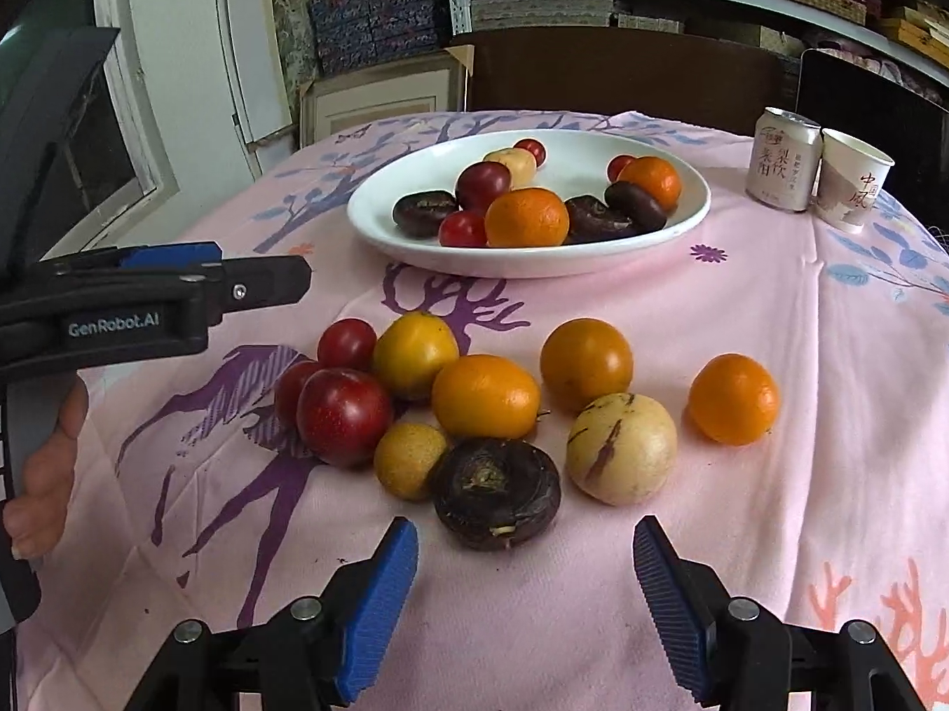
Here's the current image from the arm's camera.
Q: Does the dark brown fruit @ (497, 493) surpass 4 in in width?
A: No
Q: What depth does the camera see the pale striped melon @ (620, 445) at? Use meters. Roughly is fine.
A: It's 0.14 m away.
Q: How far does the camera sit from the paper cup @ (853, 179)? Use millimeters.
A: I'd estimate 245 mm.
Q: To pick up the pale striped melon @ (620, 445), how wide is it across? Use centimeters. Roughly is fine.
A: Best guess: 4 cm.
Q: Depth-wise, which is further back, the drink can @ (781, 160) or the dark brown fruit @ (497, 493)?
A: I'd go with the drink can.
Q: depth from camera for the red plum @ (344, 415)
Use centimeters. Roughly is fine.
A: It's 15 cm away.
